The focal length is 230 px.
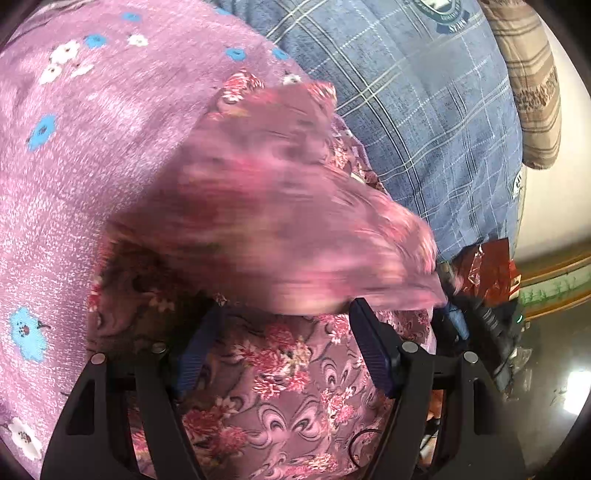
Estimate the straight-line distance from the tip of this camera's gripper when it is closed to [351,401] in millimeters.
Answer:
141

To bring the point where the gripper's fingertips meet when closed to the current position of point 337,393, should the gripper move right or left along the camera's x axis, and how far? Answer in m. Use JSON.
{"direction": "right", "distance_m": 0.045}

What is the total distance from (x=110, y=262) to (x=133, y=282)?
0.043 feet

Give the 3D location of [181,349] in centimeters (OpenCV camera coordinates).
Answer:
(-3.9, 4.0, 7.1)

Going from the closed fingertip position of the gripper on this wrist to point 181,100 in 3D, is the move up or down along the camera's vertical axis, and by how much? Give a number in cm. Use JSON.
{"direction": "up", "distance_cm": 12.1}

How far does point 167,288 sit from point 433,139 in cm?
43.3

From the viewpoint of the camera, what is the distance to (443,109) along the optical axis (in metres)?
0.269

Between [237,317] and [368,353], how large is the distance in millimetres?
71

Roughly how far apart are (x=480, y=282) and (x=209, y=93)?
0.779 m

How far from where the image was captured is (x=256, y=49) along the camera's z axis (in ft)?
0.550

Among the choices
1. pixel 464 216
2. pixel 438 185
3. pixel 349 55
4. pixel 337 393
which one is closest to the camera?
pixel 337 393

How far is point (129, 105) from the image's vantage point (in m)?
0.083

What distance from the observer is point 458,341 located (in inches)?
7.56

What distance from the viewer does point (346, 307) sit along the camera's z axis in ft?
0.385

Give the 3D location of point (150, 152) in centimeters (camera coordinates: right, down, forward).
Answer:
(-6.6, -4.4, 9.1)

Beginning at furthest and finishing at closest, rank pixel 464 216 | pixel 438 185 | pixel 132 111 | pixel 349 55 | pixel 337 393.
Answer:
1. pixel 464 216
2. pixel 438 185
3. pixel 349 55
4. pixel 337 393
5. pixel 132 111

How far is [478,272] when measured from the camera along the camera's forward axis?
502 millimetres

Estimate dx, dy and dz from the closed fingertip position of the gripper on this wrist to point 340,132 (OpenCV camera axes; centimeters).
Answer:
(7.2, -18.2, 14.3)

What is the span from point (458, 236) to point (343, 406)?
58.8cm

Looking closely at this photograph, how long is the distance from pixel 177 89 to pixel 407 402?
7.37 inches

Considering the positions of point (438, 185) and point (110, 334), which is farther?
point (438, 185)

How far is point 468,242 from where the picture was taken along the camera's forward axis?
528 mm

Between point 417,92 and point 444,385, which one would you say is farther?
point 417,92

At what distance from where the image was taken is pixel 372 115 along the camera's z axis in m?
0.284

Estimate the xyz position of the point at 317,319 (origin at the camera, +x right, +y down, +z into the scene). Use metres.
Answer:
(0.023, 0.058, 0.161)

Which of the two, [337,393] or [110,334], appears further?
[337,393]

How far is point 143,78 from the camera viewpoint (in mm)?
89
